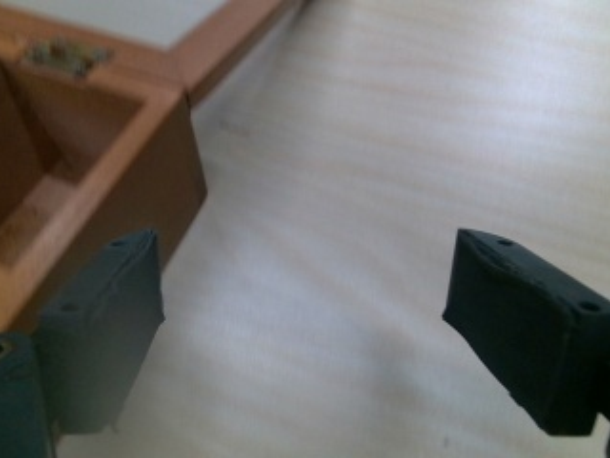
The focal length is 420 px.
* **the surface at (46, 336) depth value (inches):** 2.4
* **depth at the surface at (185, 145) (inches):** 5.1
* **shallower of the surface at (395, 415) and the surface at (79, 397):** surface at (79, 397)
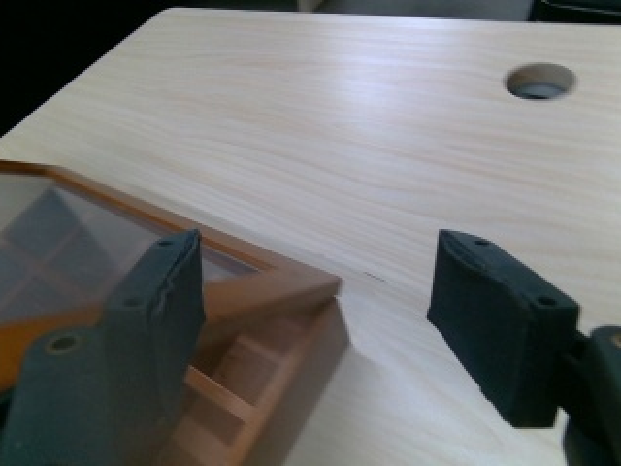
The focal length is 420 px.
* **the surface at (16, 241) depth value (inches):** 7.6
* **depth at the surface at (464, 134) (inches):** 13.1
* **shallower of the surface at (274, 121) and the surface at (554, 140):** surface at (554, 140)
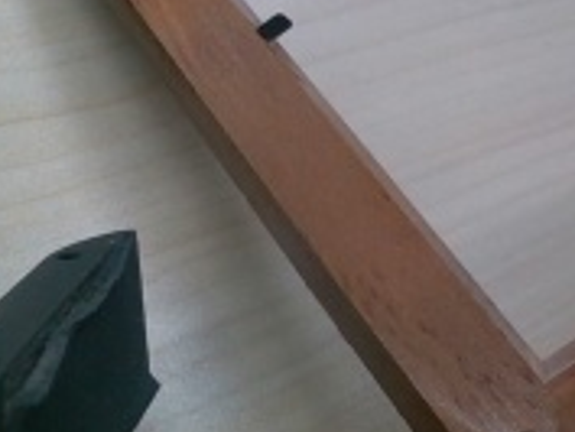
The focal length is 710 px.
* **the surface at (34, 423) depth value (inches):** 2.6
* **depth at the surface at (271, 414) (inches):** 5.2
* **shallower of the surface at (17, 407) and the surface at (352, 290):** surface at (17, 407)
